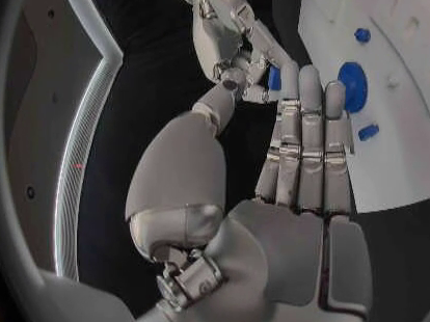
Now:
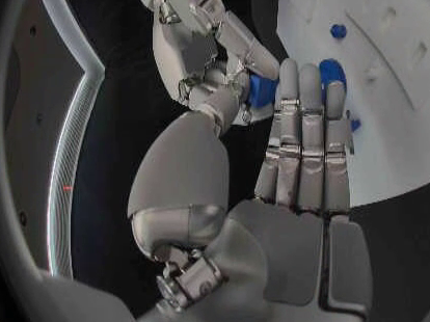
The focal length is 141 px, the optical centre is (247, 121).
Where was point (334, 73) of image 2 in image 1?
[356, 76]
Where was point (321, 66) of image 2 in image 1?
[342, 69]
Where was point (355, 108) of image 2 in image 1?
[374, 113]
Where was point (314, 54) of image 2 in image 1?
[336, 56]
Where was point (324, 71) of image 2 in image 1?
[345, 73]
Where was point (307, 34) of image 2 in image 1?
[331, 35]
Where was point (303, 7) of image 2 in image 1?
[328, 8]
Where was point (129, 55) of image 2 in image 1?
[148, 43]
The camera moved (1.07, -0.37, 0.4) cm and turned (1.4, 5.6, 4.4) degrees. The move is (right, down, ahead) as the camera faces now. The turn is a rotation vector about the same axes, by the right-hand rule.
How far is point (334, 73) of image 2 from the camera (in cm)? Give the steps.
In image 1: (356, 76)
Lens distortion: too large to triangulate
Depth by eye ≈ 16.1 cm
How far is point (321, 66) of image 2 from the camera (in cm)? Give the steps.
In image 1: (342, 69)
Lens distortion: too large to triangulate
Depth by eye ≈ 18.5 cm
